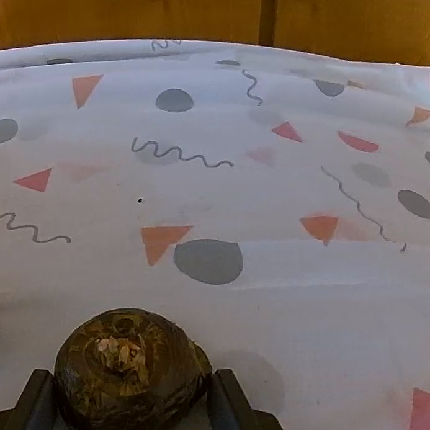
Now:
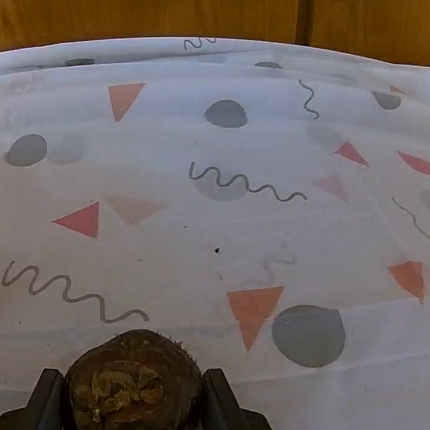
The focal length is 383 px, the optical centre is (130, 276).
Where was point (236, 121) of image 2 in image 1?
[183, 106]
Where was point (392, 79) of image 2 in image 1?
[351, 74]
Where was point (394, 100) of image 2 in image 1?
[337, 87]
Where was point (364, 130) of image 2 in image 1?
[306, 114]
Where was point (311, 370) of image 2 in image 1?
[207, 285]
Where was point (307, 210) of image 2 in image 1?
[230, 173]
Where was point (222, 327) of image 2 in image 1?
[132, 252]
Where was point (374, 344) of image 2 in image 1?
[273, 272]
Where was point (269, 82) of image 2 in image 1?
[215, 72]
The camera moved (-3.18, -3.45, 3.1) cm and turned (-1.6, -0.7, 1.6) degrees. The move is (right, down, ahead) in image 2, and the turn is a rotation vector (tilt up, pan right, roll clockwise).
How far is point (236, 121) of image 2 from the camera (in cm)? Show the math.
In image 1: (183, 106)
Lens distortion: too large to triangulate
Estimated depth ≈ 23.8 cm
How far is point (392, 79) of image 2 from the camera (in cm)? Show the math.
In image 1: (351, 74)
Lens distortion: too large to triangulate
Estimated depth ≈ 30.0 cm
